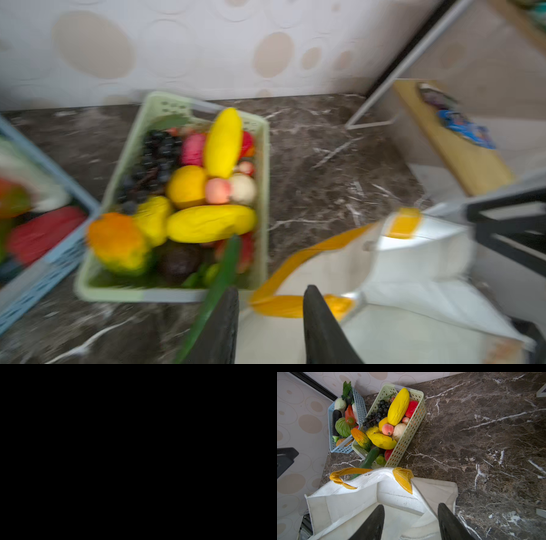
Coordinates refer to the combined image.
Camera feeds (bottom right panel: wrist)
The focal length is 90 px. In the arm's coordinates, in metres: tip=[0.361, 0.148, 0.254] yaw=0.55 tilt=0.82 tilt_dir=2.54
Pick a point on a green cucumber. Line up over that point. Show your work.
Green cucumber: at (370, 459)
Spot straight below the gripper: (440, 490)
Offset right in the image: about -0.215 m
Offset up in the image: about 0.099 m
Image right, in the arm's axes = (cos(yaw), sin(yaw)) = (cos(0.55), sin(0.55)) = (0.853, 0.523)
Image up, in the arm's axes = (-sin(yaw), cos(yaw)) = (-0.523, 0.853)
Move = offset right * image right + offset up * image up = -0.215 * (0.853, 0.523) + 0.099 * (-0.523, 0.853) = (-0.235, -0.028) m
Target = tip + move = (0.361, 0.148) + (-0.235, -0.028) = (0.126, 0.120) m
Length of the move = sqrt((-0.235)^2 + (-0.028)^2) = 0.237 m
Lined up before the move (within 0.02 m)? 0.237 >= 0.02, so no
